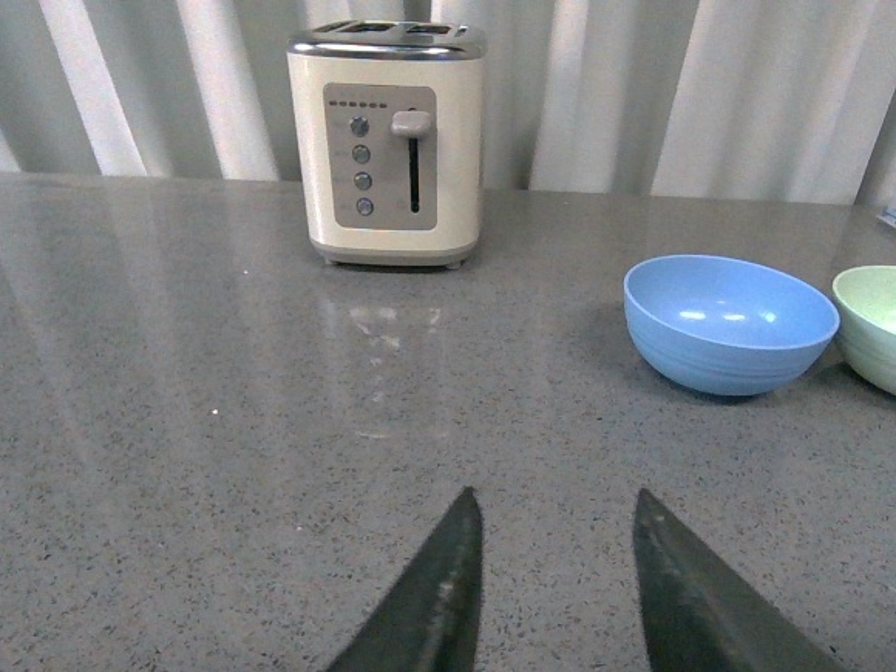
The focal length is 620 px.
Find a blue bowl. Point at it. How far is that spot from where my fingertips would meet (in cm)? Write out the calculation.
Where the fingertips would meet: at (544, 509), depth ≈ 10.2 cm
Blue bowl: at (733, 328), depth ≈ 44.1 cm
Ahead = object depth - fingertip depth = 44.1 - 10.2 = 33.9 cm
Right of the fingertips ≈ 16.5 cm
Down from the fingertips ≈ -5.8 cm
Total distance = √(ahead² + right² + down²) = √(33.9² + 16.5² + (-5.8)²) = 38.1 cm
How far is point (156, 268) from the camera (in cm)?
53.8
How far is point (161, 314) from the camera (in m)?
0.465
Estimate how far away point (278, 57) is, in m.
0.698
